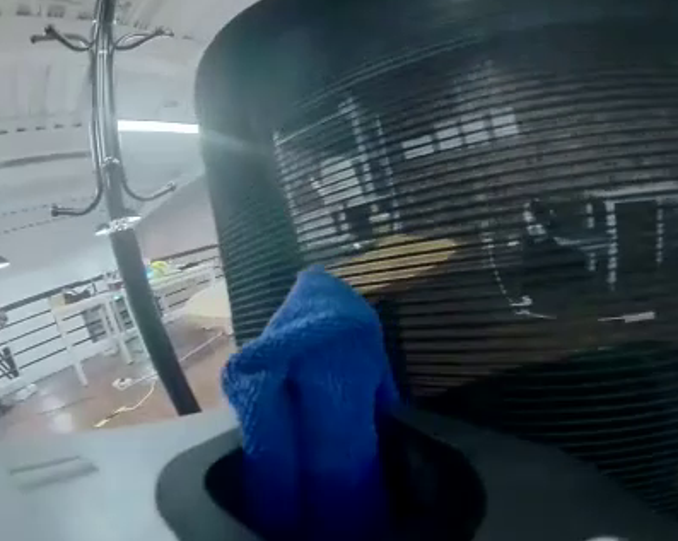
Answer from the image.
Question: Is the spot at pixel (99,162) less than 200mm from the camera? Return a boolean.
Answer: False

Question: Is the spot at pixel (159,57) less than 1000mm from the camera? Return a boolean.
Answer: False

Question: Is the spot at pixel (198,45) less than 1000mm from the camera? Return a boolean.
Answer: False

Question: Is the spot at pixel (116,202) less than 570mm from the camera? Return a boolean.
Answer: True

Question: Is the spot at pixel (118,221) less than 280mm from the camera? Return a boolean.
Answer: False

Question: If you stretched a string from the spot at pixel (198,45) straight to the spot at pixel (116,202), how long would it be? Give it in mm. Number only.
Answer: 2787

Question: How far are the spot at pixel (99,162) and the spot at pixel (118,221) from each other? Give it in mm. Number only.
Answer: 118

